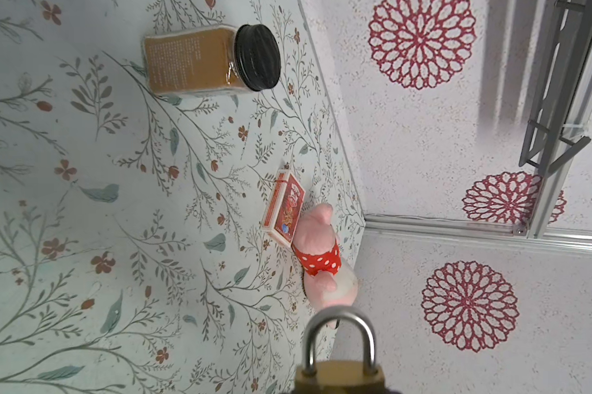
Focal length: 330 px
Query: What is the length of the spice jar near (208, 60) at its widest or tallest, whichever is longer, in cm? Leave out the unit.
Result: 10.7
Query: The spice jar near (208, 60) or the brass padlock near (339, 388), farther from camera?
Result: spice jar
